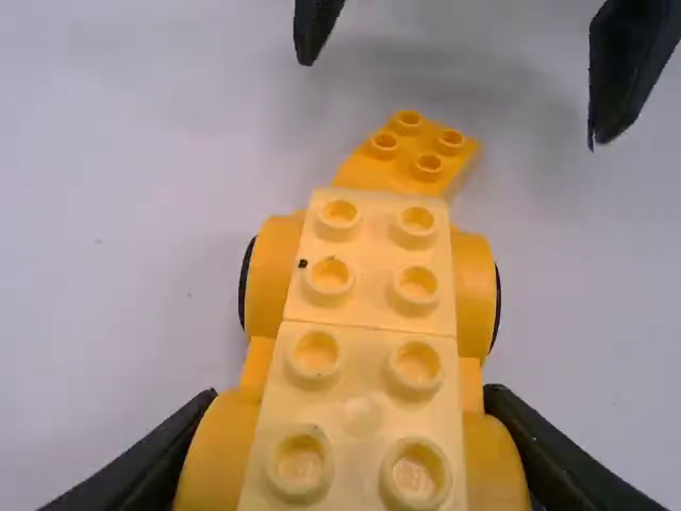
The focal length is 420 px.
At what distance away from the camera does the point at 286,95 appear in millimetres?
186

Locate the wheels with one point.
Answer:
(474, 282)

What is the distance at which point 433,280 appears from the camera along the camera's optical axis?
3.15 inches

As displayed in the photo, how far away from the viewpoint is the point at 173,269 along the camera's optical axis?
0.127m

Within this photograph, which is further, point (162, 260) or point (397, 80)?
point (397, 80)

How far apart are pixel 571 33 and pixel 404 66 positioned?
123mm

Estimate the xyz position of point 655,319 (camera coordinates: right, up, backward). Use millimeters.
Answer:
(99, -19, -133)

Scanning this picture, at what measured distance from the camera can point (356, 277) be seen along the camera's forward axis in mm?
81

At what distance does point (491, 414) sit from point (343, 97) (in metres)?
0.152

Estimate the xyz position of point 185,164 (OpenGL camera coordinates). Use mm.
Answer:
(-61, 35, -154)

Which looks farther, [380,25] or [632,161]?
[380,25]

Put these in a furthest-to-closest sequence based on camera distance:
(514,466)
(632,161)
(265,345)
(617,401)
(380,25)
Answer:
(380,25)
(632,161)
(617,401)
(265,345)
(514,466)

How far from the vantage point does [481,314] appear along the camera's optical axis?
8.7cm

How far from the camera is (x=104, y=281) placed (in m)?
0.122

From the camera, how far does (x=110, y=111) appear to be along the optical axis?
0.553 feet

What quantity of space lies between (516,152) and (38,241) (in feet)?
0.590

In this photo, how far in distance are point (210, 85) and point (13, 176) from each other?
0.277 feet

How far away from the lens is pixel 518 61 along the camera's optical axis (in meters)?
0.225
